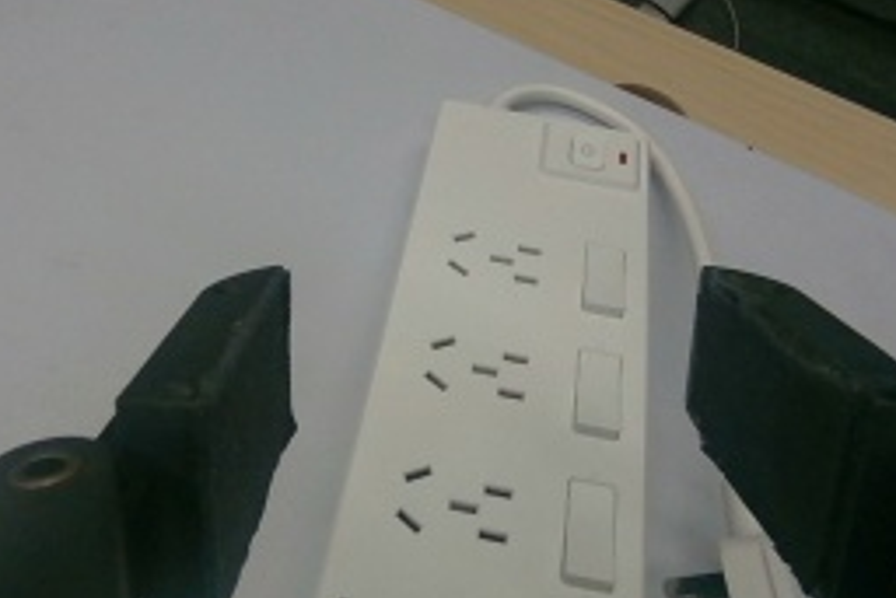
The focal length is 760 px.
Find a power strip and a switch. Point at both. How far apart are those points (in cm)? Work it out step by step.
Power strip: at (481, 582), depth ≈ 20.0 cm
Switch: at (589, 494), depth ≈ 21.5 cm
Gap in the image plane ≈ 3.7 cm
Depth gap = 21.5 − 20.0 = 1.5 cm
Total distance = √(gap in the image plane² + depth gap²) = √(3.7² + 1.5²) = 4.0 cm
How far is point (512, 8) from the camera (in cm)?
43.1
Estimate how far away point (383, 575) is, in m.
0.199
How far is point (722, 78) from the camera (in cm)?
40.9
